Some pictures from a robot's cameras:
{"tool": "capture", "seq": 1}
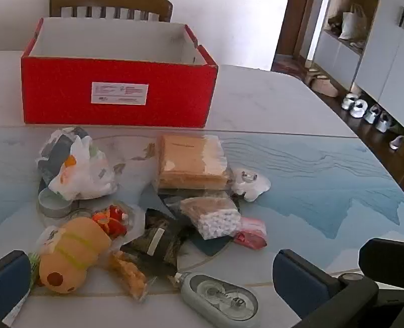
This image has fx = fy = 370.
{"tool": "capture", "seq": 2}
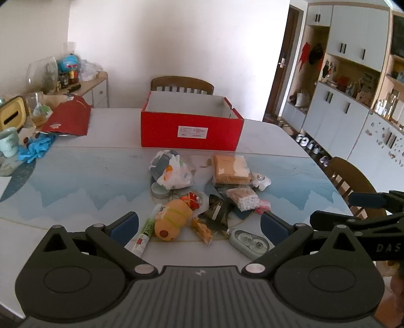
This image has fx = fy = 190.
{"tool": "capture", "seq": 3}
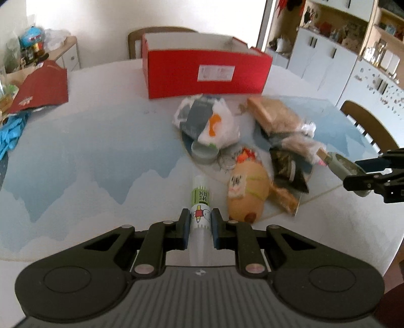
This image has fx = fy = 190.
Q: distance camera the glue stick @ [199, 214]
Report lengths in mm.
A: Looks like 135 mm.
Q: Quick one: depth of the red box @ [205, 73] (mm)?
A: Around 351 mm.
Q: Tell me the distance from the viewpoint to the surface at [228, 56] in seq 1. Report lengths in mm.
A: Around 1550 mm.
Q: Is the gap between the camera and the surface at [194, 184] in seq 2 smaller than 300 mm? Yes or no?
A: no
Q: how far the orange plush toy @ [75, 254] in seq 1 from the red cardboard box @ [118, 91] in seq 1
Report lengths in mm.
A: The distance is about 279 mm.
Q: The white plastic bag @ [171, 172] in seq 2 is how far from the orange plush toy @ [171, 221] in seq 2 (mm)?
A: They're about 111 mm apart.
